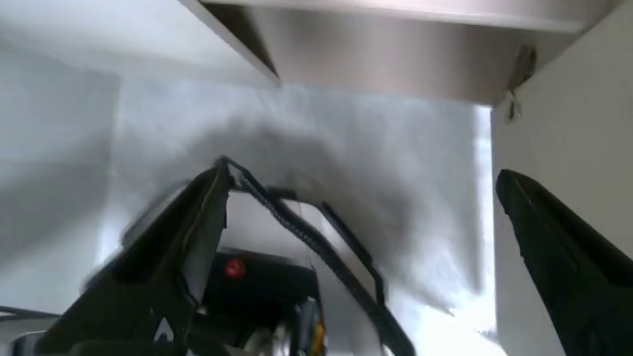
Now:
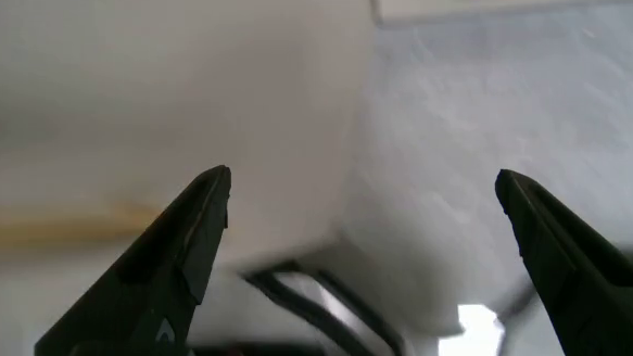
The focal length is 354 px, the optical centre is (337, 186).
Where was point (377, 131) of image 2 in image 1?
[463, 210]
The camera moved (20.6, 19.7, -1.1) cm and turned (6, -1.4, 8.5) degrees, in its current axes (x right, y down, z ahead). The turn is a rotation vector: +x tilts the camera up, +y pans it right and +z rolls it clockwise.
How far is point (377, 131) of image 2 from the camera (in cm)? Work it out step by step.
Same point in image 1: (463, 210)
Lens distortion: small
With the camera's turn undone = (463, 210) rotated by (-6, 1.4, -8.5) degrees = (479, 228)
Shift in x = 479 - 377 = 102 px
Pixels from centre = 479 - 337 = 142 px
Depth = (focal length * move right - pixels from centre * move ahead) / shift = (354 * 20.6 - 142 * (-1.1)) / 102 = (7292.4 - (-156.2)) / 102 = 7448.6 / 102 = 73.0 cm
